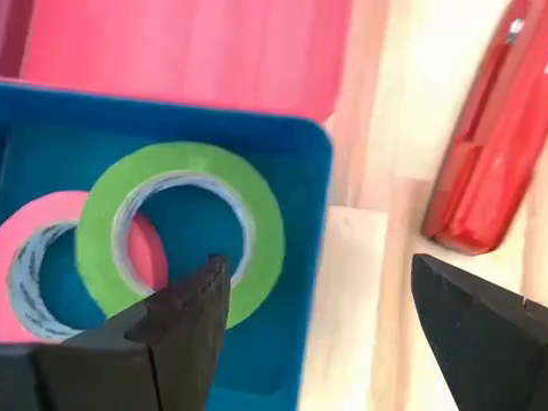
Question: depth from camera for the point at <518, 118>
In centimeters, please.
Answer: About 19.5 centimeters.

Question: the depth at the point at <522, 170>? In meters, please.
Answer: About 0.195 meters.

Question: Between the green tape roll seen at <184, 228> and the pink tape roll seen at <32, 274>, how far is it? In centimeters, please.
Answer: About 11.1 centimeters.

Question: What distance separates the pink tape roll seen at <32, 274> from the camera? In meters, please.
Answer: About 0.264 meters.

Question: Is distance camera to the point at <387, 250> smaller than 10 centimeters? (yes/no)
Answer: No.

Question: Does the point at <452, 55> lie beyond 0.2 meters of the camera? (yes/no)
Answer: Yes.

